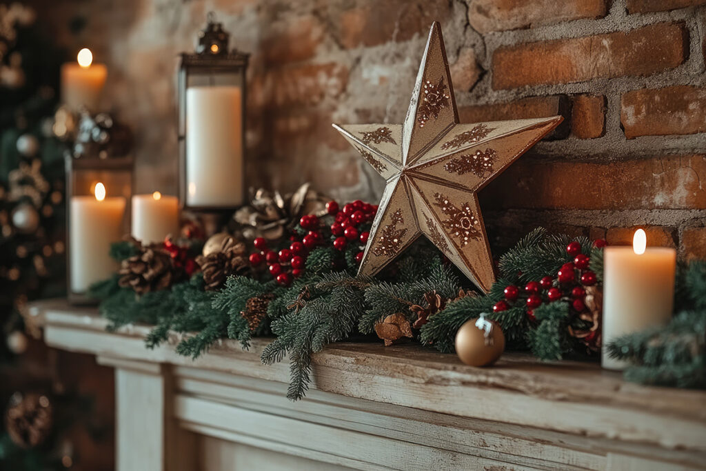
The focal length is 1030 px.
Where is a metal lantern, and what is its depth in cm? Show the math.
Location: (212, 123)
Edges: (210, 211), (212, 13)
Size in the image = sqrt((212 - 210)^2 + (211 - 13)^2) = 198 px
Physical size ≈ 28.2 cm
Distance = focal length * physical size / size in the image = 1030 * 28.2 / 198 = 146.7 cm
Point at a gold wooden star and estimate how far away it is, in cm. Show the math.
Location: (437, 170)
Edges: (429, 238), (439, 26)
Size in the image = sqrt((439 - 429)^2 + (238 - 26)^2) = 212 px
Physical size ≈ 24.4 cm
Distance = focal length * physical size / size in the image = 1030 * 24.4 / 212 = 118.5 cm
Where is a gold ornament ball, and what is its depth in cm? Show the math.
Location: (479, 344)
Edges: (456, 344), (504, 344)
Size in the image = 504 - 456 = 48 px
Physical size ≈ 4.8 cm
Distance = focal length * physical size / size in the image = 1030 * 4.8 / 48 = 103.0 cm
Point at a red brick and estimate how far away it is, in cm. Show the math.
Location: (591, 57)
Edges: (493, 69), (687, 43)
Size in the image = sqrt((687 - 493)^2 + (69 - 43)^2) = 196 px
Physical size ≈ 22.7 cm
Distance = focal length * physical size / size in the image = 1030 * 22.7 / 196 = 119.3 cm
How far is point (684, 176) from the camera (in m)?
1.14
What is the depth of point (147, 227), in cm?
147.1
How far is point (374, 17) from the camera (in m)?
1.39
